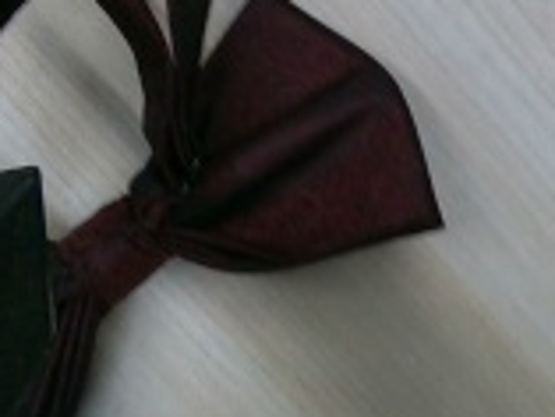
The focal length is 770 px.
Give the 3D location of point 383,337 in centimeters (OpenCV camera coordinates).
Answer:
(2.3, 2.7, 16.4)

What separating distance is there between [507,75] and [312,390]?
3.09 inches

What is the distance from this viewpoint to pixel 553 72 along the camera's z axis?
161 millimetres

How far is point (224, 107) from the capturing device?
0.156m

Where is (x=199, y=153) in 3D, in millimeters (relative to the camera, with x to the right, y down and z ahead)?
(-16, -11, 156)

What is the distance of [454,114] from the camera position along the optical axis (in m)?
0.161

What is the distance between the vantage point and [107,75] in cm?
16.1

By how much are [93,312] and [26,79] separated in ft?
0.166

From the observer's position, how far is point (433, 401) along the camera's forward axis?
0.164 m

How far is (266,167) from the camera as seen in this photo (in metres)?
0.154

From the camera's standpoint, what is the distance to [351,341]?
0.164 metres

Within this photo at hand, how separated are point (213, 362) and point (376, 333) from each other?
3.5cm

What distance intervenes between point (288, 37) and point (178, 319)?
6.3 centimetres

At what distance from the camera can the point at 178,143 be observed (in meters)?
0.152

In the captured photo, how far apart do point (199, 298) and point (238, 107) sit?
0.134ft

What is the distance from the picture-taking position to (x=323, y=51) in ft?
0.513

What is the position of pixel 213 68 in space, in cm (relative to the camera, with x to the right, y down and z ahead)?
(-1.3, -2.9, 15.7)

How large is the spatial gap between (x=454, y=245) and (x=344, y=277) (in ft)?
0.079
